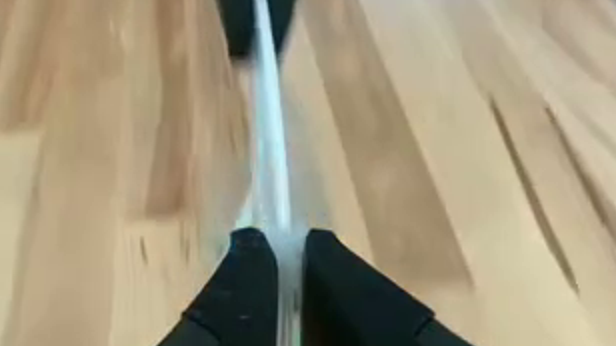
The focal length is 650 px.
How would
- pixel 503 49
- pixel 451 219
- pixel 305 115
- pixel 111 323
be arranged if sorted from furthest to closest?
pixel 503 49
pixel 305 115
pixel 451 219
pixel 111 323

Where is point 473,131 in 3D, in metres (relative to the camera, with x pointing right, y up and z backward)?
(0.102, 0.027, -0.428)

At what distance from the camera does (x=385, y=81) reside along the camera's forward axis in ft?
1.509

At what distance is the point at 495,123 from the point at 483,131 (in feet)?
0.038

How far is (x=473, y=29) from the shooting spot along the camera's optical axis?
0.513m

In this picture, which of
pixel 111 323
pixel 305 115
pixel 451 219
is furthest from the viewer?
pixel 305 115

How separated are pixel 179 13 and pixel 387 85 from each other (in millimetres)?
180

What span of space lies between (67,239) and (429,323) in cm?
30.6

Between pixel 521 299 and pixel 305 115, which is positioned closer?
pixel 521 299

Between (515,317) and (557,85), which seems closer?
(515,317)

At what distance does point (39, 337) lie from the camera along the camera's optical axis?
30.1 centimetres

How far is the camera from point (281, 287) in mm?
89

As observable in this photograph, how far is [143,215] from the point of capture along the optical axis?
0.360 meters

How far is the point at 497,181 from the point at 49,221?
0.259 metres

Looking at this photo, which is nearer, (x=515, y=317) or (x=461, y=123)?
(x=515, y=317)

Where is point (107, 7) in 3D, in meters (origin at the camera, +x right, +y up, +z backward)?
(-0.166, 0.137, -0.514)

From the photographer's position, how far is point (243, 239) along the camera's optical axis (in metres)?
0.102

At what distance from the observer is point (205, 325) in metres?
0.072

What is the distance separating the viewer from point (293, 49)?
1.586 ft

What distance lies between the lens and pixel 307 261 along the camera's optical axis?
0.308 ft

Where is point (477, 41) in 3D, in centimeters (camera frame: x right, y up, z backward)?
(12.3, 9.8, -50.2)

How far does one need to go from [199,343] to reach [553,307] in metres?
0.301

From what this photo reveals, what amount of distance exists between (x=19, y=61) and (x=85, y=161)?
0.424 feet
